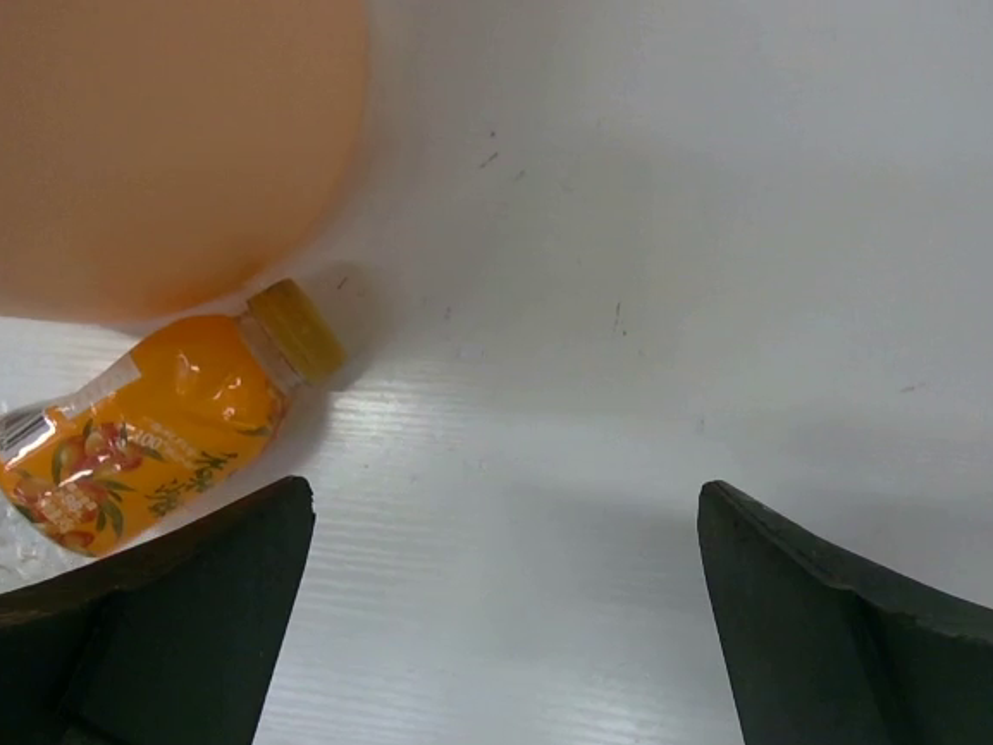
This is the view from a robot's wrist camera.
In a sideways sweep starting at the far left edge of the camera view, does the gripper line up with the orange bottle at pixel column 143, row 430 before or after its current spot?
before
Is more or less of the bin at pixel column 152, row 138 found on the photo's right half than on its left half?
less
